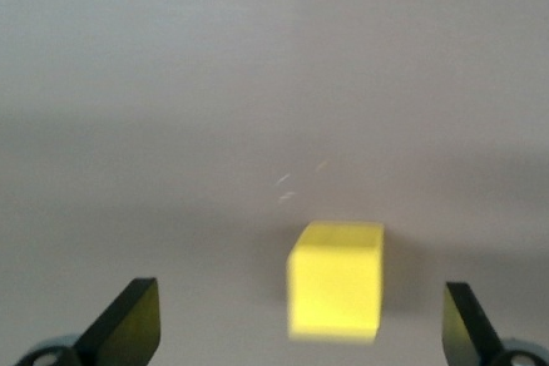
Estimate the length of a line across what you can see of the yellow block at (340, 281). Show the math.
True span ≈ 5.2 cm
Endpoints: (287, 280), (381, 282)
Span in the image = √((381 − 287)² + (282 − 280)²) = 94 px
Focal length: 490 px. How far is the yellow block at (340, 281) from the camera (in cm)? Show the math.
Depth = focal length × true span / span in the image = 490 × 5.2 / 94 = 27.1 cm
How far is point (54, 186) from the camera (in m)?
0.345
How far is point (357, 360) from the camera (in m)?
0.329
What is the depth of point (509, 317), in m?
0.312
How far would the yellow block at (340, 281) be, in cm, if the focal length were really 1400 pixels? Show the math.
Depth = focal length × true span / span in the image = 1400 × 5.2 / 94 = 77.4 cm
